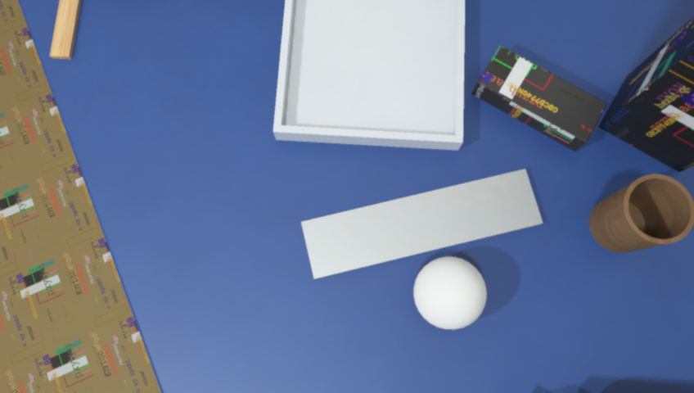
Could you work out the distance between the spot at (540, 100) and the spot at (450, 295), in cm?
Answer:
13.4 cm
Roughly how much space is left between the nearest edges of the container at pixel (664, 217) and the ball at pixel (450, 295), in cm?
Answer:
7.7 cm
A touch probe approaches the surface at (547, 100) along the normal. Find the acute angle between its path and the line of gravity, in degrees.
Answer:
0°
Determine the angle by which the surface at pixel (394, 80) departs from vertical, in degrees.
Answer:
90°
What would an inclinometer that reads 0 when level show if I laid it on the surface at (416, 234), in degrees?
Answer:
0°
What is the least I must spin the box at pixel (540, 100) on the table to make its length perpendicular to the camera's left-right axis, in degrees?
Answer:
59°
